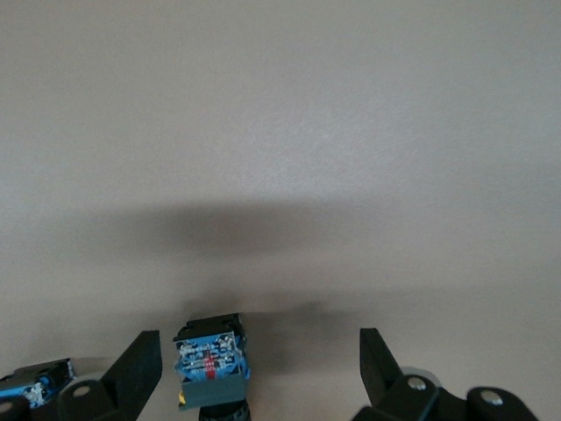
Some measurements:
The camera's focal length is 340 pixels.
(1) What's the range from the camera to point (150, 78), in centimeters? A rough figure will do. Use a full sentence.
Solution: The camera sees point (150, 78) at a depth of 20 cm.
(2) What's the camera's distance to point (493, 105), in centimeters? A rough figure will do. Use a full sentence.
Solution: From the lens, point (493, 105) is about 20 cm away.
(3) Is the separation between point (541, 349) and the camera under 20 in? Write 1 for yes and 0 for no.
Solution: 1
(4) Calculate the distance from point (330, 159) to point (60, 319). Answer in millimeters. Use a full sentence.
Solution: Going straight from point (330, 159) to point (60, 319) covers 193 mm.
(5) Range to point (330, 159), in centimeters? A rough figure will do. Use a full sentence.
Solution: The camera sees point (330, 159) at a depth of 21 cm.
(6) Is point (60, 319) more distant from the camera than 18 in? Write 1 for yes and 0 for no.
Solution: 0
